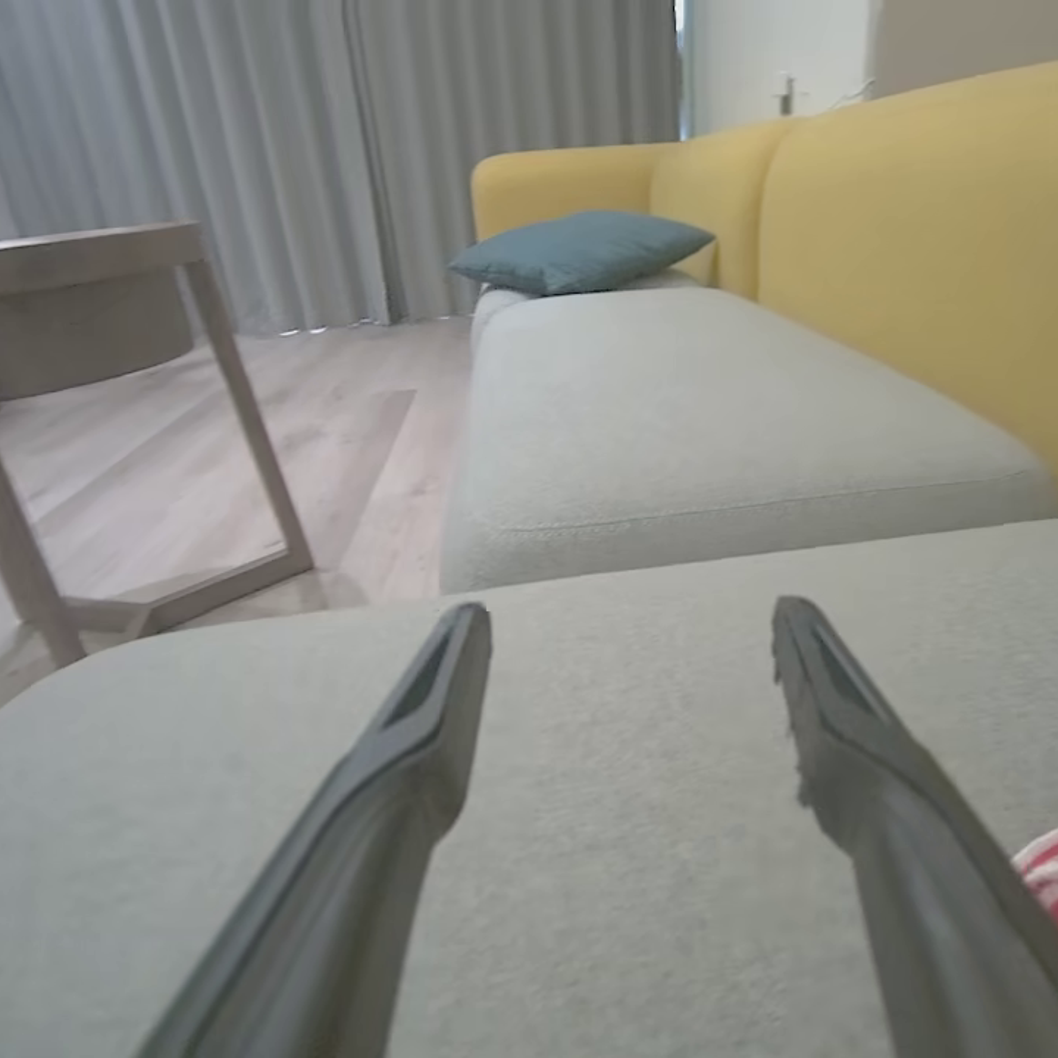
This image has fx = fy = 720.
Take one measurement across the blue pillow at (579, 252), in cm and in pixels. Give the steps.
Real size ≈ 65.2 cm
Opposite edges: (450, 264), (713, 241)
Apparent size = √((713 - 450)² + (264 - 241)²) = 264 px
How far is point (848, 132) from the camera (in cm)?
112.3
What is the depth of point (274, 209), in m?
3.229
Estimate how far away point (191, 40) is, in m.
2.906
